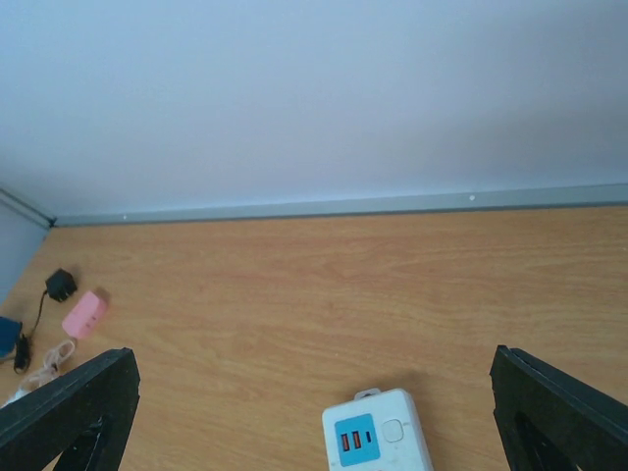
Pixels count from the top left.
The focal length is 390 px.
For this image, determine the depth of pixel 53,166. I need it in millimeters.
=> 644
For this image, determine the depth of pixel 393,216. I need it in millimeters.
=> 457
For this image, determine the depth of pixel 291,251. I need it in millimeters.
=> 495
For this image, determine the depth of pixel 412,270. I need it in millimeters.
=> 409
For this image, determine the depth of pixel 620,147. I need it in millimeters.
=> 337
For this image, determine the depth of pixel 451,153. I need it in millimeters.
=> 394
